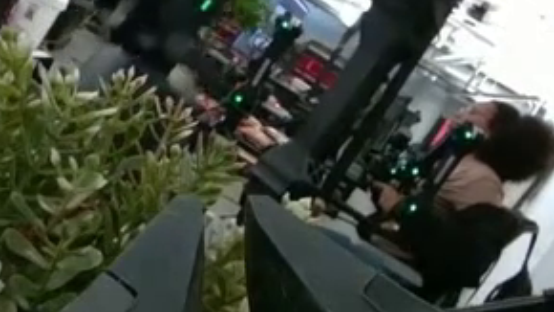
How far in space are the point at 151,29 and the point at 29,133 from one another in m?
0.400

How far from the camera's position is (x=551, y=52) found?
4293 millimetres

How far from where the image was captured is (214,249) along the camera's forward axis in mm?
170

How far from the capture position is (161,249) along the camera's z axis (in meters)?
0.081

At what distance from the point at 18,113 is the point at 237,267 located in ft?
0.230

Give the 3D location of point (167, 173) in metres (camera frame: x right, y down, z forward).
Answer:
(-0.029, 0.004, 0.161)

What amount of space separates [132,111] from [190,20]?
373mm

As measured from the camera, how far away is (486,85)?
4396 mm

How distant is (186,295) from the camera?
0.230ft

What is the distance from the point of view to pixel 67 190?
0.421 ft

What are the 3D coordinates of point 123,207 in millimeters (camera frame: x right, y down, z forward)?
(-38, 13, 148)

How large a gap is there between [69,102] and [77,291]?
0.044 metres

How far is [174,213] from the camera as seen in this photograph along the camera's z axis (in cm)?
9.4

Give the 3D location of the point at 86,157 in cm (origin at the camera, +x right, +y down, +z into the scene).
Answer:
(-4.4, 0.1, 13.8)

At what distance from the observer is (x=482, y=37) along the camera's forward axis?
436.3cm

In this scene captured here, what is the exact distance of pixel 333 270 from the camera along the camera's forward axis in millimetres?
79
